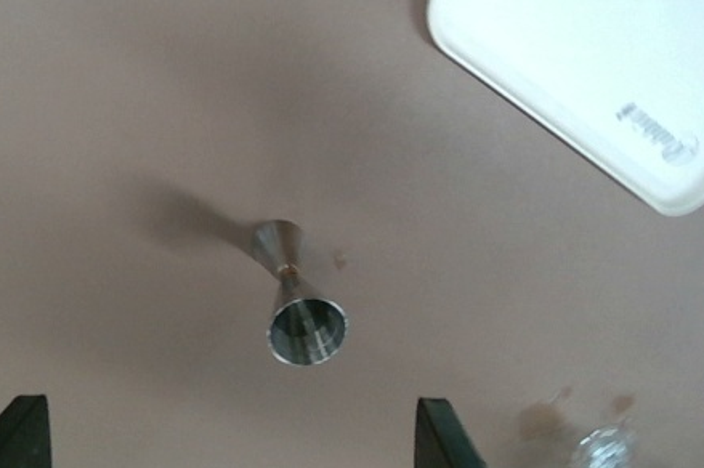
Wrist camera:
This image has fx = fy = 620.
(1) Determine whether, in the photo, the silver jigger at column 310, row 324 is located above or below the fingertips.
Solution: above
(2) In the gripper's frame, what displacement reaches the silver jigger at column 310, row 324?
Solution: 3.4 cm to the right, 3.4 cm down, 21.5 cm forward
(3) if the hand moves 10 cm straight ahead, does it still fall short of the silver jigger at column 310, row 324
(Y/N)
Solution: Y
